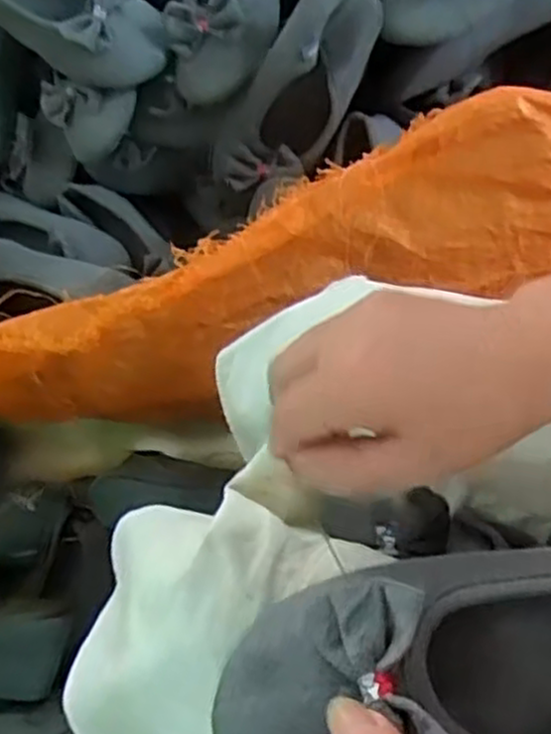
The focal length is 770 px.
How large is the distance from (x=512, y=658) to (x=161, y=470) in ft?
1.610

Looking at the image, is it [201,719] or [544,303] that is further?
[201,719]

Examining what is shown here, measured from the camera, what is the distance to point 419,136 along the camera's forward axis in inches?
22.08

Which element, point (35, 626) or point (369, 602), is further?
point (35, 626)

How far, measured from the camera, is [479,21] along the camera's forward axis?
648mm

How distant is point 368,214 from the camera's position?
0.613m

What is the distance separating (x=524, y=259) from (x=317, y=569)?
1.173 ft

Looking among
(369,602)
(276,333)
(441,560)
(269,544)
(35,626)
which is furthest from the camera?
(35,626)

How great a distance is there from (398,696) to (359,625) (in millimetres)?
28

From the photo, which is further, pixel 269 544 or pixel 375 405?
pixel 269 544

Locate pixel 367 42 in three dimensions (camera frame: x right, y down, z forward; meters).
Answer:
(0.080, -0.281, 0.661)

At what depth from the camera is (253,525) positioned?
379 millimetres

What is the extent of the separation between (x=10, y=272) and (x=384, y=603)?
56.2 centimetres

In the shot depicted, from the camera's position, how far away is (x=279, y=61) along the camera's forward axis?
663mm

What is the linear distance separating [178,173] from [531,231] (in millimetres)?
383

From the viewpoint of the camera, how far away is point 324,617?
300 mm

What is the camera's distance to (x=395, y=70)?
2.363ft

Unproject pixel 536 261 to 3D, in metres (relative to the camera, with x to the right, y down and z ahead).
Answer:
(0.212, -0.086, 0.615)

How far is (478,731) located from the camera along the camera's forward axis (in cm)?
31.1

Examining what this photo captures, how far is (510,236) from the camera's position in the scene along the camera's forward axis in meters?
0.607

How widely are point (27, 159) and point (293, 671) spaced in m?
0.674

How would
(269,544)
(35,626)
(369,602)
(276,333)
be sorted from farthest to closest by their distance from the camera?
1. (35,626)
2. (276,333)
3. (269,544)
4. (369,602)

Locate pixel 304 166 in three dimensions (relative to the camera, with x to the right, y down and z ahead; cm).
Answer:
(2.7, -18.9, 72.3)
